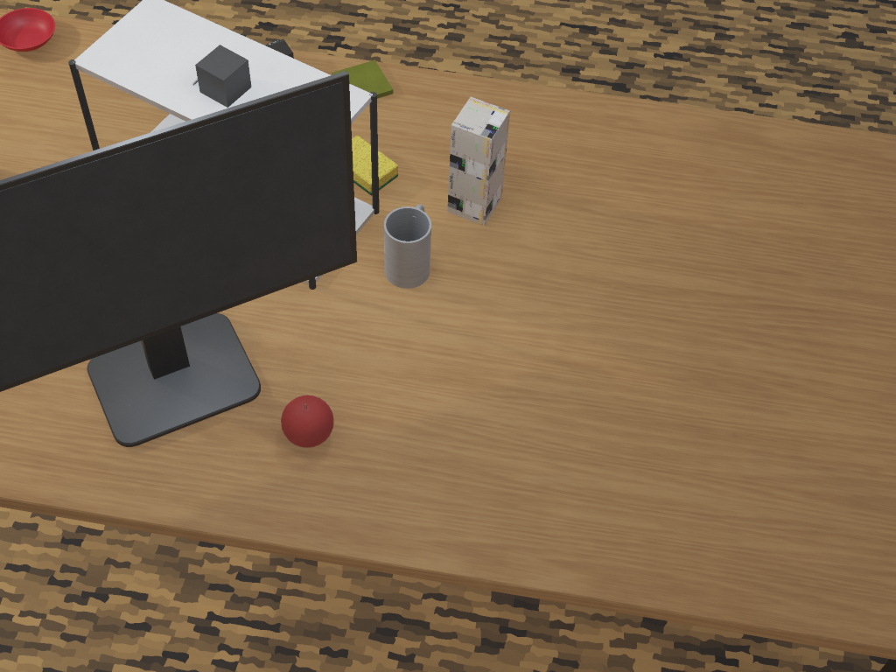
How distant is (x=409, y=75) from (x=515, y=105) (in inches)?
7.83

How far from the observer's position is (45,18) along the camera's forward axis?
228.1cm

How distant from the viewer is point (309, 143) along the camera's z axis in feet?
5.288

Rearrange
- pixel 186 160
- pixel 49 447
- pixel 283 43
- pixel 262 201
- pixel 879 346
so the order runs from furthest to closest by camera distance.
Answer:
pixel 283 43 → pixel 879 346 → pixel 49 447 → pixel 262 201 → pixel 186 160

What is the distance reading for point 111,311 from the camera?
1681 mm

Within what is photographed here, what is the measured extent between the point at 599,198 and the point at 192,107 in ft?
2.232

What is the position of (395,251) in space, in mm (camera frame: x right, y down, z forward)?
(-78, -126, 1911)

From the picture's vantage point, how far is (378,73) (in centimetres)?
223.9

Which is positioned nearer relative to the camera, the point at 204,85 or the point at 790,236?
the point at 204,85

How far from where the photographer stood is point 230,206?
5.362 feet

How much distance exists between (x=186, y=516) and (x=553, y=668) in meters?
0.869

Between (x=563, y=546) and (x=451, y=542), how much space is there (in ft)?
0.498

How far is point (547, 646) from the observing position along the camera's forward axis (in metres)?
2.337

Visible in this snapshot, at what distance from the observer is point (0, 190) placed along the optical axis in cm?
143.8

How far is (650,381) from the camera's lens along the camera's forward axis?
1890mm

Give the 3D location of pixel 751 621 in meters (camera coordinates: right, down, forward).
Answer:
(0.398, 0.375, 1.675)

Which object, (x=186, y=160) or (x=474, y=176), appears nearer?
(x=186, y=160)
